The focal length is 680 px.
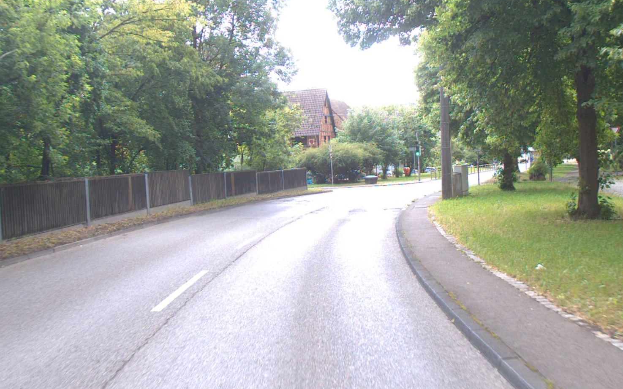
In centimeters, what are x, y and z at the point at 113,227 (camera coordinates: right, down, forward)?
(-474, 75, 1623)

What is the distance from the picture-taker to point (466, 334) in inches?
262

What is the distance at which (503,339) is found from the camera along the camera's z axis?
19.8ft

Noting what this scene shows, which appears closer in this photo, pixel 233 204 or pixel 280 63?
pixel 233 204

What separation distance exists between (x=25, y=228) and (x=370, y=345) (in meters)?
8.63

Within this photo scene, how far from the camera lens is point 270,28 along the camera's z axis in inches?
1147

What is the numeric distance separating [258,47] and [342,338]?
1001 inches

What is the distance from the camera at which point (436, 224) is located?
17.9 m

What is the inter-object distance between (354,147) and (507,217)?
148 ft

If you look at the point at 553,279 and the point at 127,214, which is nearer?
the point at 553,279

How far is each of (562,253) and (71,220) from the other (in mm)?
9969

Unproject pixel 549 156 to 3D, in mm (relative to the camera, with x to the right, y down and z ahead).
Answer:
(6472, -981, 18655)

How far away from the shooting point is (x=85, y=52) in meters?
15.1

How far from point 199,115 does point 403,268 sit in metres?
18.9

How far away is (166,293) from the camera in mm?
8567

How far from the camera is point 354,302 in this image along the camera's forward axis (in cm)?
826

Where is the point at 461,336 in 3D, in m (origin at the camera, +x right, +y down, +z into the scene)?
(1.44, 1.30, 6.59)

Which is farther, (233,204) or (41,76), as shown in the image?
(233,204)

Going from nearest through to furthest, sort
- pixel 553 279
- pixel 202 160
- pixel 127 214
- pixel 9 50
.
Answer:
pixel 553 279
pixel 9 50
pixel 127 214
pixel 202 160

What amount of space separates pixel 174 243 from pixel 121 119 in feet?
20.2

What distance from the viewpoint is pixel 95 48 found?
15.1 m

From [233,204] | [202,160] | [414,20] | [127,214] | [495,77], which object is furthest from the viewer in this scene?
[202,160]

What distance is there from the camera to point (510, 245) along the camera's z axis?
11476mm
